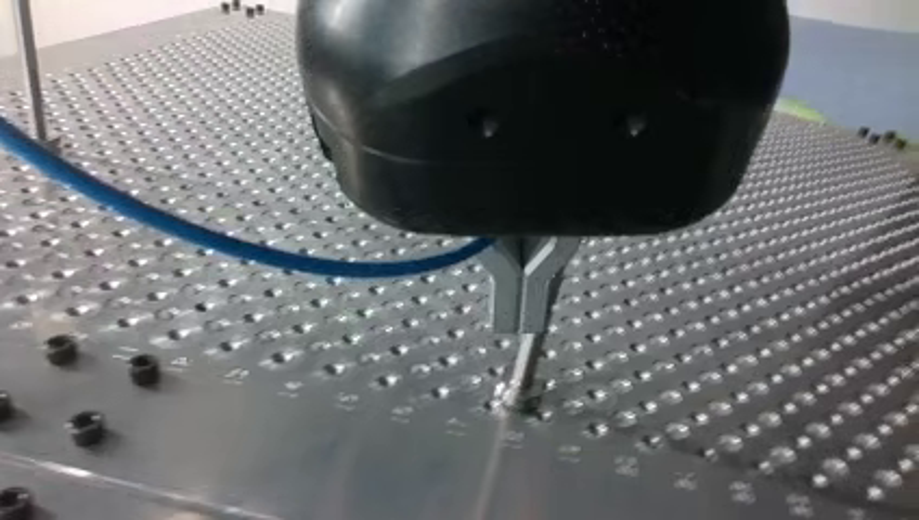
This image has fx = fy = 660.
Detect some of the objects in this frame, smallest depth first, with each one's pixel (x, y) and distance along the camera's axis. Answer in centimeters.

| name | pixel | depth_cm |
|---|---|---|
| black screw | [85, 427] | 19.8 |
| black screw | [7, 408] | 20.2 |
| black screw | [144, 369] | 22.0 |
| black screw | [59, 349] | 22.3 |
| metal post | [24, 31] | 33.3 |

